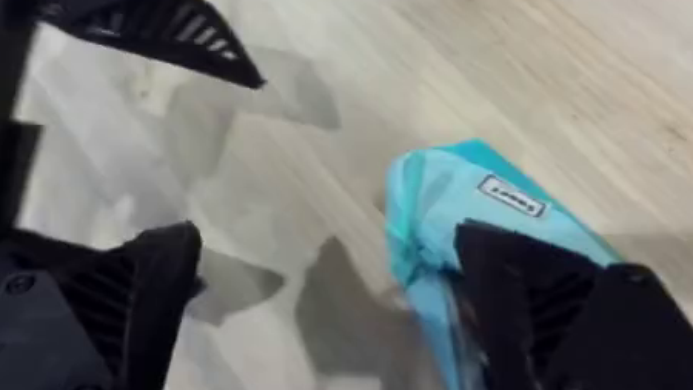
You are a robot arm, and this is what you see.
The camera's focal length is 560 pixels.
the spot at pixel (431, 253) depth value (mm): 234
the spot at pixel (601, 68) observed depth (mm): 320
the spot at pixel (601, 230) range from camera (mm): 309
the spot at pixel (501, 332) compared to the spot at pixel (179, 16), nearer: spot at pixel (501, 332)
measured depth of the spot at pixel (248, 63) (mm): 251
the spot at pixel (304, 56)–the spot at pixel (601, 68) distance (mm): 179
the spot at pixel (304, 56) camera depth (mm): 373
